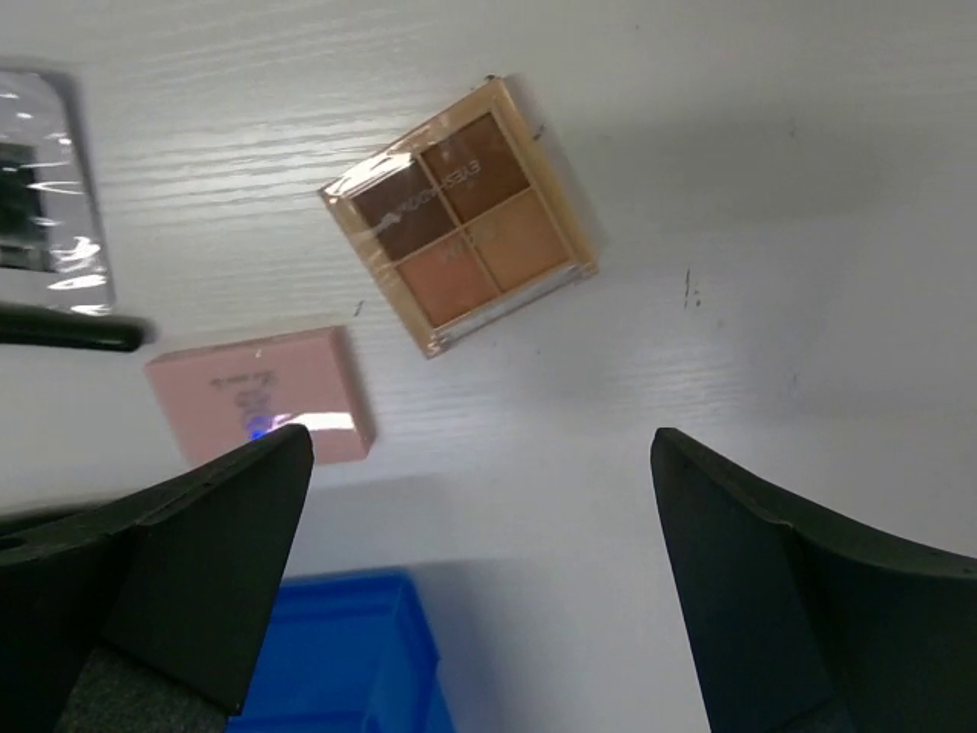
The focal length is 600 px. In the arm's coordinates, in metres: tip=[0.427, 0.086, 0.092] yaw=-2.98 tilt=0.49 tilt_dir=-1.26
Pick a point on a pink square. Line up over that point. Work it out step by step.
Pink square: at (229, 393)
Spot straight below the gripper: (503, 338)
Gap right in the image ≈ -0.103 m
Gap up in the image ≈ -0.021 m
Image right, in the arm's axes = (cos(yaw), sin(yaw)) = (cos(-2.98), sin(-2.98)) = (-0.987, -0.161)
Image up, in the arm's axes = (-sin(yaw), cos(yaw)) = (0.161, -0.987)
Move = gap right × image right + gap up × image up = -0.103 × (-0.987, -0.161) + (-0.021) × (0.161, -0.987) = (0.098, 0.037) m
Target = tip + move = (0.427, 0.086) + (0.098, 0.037) = (0.525, 0.123) m
Length of the move = √(0.098² + 0.037²) = 0.105 m
Lined up already (within 0.02 m)? 0.105 ≥ 0.02, so no
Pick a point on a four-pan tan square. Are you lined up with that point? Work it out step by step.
Four-pan tan square: at (460, 220)
Spot straight below the gripper: (503, 338)
Gap right in the image ≈ -0.013 m
Gap up in the image ≈ 0.043 m
Image right, in the arm's axes = (cos(yaw), sin(yaw)) = (cos(-2.98), sin(-2.98)) = (-0.987, -0.161)
Image up, in the arm's axes = (-sin(yaw), cos(yaw)) = (0.161, -0.987)
Move = gap right × image right + gap up × image up = -0.013 × (-0.987, -0.161) + 0.043 × (0.161, -0.987) = (0.020, -0.040) m
Target = tip + move = (0.427, 0.086) + (0.020, -0.040) = (0.447, 0.046) m
Length of the move = √(0.020² + (-0.040)²) = 0.045 m
Lined up (within 0.02 m)? 0.045 ≥ 0.02, so no
